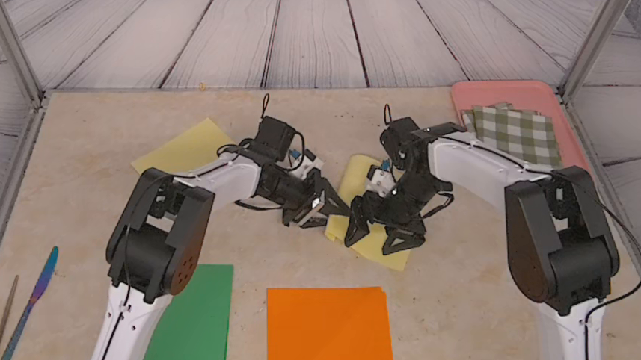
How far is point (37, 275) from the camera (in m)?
0.960
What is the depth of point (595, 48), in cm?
115.4
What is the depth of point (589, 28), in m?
1.143
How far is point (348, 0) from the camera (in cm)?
110.5
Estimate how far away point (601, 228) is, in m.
0.588
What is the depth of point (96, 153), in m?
1.139
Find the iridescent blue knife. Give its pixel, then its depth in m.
(44, 281), 0.951 m
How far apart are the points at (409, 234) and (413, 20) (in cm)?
46.2
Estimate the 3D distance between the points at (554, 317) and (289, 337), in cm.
41.9
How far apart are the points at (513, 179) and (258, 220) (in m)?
0.495
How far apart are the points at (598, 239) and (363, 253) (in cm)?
43.2
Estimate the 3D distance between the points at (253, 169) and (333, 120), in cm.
41.3
